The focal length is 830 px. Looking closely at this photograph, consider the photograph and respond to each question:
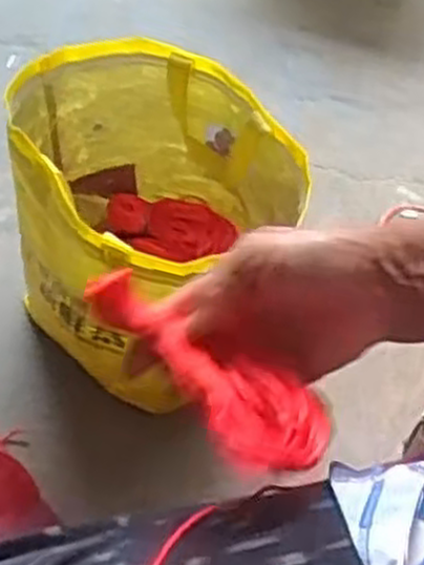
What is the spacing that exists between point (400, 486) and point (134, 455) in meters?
0.45

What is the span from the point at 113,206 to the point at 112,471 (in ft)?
0.86

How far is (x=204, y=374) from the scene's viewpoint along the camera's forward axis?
0.44m

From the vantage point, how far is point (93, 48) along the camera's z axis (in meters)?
0.72

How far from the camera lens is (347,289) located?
0.45 metres

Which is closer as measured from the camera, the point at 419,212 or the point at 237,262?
the point at 237,262

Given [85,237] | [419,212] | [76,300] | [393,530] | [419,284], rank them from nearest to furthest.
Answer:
[393,530] < [419,284] < [85,237] < [76,300] < [419,212]

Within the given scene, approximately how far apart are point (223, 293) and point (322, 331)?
2.32 inches

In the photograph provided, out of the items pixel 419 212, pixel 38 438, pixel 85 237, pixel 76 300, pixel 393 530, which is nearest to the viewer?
pixel 393 530

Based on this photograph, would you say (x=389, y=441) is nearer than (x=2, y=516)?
No

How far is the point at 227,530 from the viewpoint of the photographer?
442 mm

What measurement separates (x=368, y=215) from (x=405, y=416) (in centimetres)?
24.3

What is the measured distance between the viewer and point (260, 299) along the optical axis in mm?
453

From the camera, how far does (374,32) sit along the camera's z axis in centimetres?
106.0

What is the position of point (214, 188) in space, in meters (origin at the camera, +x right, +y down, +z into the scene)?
(0.003, -0.099, 0.865)

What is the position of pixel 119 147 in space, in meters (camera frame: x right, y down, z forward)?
(-0.095, -0.138, 0.840)

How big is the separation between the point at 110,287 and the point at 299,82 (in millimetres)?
670

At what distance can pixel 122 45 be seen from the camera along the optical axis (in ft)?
2.35

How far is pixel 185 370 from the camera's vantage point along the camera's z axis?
0.44 meters

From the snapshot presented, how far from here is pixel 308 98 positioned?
41.22 inches

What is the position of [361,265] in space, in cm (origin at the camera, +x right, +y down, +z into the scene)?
(7.9, -1.0, 44.0)

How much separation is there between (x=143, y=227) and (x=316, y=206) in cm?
21.9

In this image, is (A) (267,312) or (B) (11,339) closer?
(A) (267,312)
